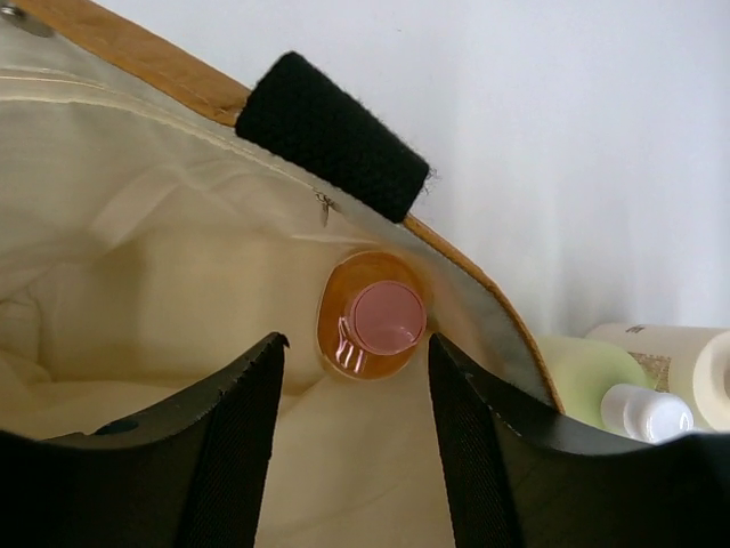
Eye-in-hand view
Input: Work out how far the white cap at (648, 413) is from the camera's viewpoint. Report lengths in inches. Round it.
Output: 9 inches
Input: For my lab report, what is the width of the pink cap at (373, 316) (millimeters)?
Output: 30 millimeters
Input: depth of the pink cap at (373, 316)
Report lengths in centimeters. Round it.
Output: 18 centimeters
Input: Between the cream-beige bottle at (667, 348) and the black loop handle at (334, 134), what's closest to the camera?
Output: The black loop handle
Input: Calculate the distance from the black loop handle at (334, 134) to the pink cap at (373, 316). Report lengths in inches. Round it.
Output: 4 inches
